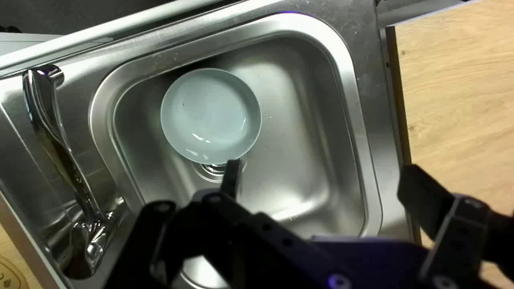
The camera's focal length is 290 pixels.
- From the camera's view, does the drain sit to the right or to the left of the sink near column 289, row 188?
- left
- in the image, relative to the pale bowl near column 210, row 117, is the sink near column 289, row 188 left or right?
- right
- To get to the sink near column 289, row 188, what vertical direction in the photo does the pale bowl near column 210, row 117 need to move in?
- down
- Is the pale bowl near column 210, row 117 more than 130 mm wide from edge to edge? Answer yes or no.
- yes
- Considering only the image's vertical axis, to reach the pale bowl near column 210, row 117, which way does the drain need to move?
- up
